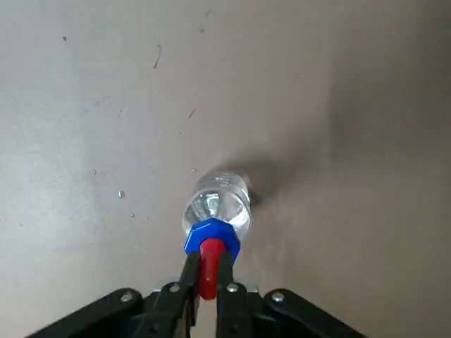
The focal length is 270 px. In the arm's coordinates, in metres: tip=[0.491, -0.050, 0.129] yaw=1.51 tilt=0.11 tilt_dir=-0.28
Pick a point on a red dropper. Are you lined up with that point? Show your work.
Red dropper: at (212, 246)
Spot straight below the gripper: (211, 265)
Error right in the image ≈ 0.001 m
Error up in the image ≈ 0.008 m
Image right, in the arm's axes = (cos(yaw), sin(yaw)) = (cos(1.51), sin(1.51)) = (0.061, 0.998)
Image up, in the arm's axes = (-sin(yaw), cos(yaw)) = (-0.998, 0.061)
Move = error right · image right + error up · image up = 0.001 · (0.061, 0.998) + 0.008 · (-0.998, 0.061) = (-0.008, 0.001) m
New position = tip + move = (0.491, -0.050) + (-0.008, 0.001) = (0.483, -0.049) m
Length of the move = √((-0.008)² + 0.001²) = 0.008 m
Lined up (within 0.02 m)? 0.008 < 0.02, so yes
